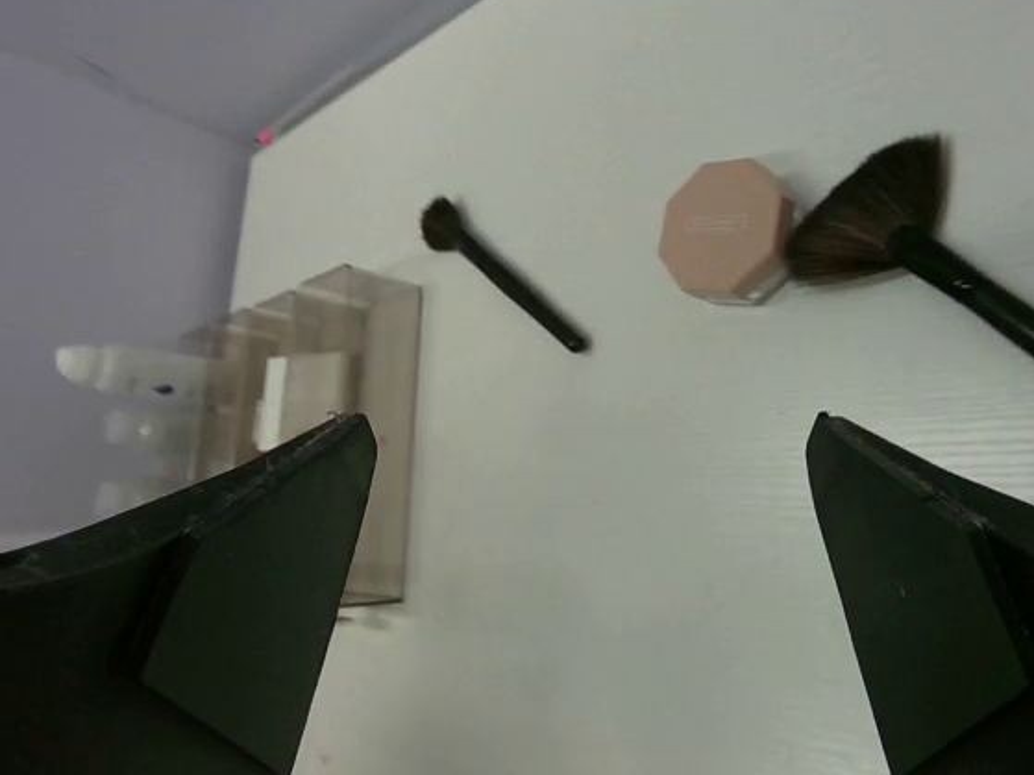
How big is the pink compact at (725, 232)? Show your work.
Real span: about 6.5 cm
Edges: (718, 301), (734, 160)
Span in the image = sqrt((734 - 718)^2 + (301 - 160)^2) = 142 px
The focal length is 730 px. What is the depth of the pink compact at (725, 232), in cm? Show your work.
Distance from the camera = focal length * real span / span in the image = 730 * 6.5 / 142 = 33.4 cm
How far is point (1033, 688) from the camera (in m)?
0.07
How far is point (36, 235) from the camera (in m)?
0.69
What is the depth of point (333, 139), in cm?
69.5
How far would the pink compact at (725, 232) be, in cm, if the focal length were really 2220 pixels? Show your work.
Distance from the camera = focal length * real span / span in the image = 2220 * 6.5 / 142 = 101.6 cm
